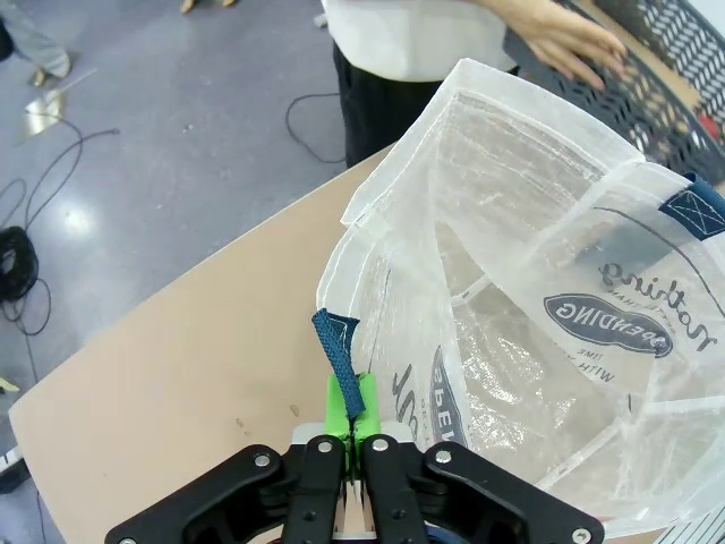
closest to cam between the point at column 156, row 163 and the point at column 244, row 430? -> point at column 244, row 430
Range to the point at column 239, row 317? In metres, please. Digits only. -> 0.41
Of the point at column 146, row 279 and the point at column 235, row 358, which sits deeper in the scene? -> point at column 146, row 279
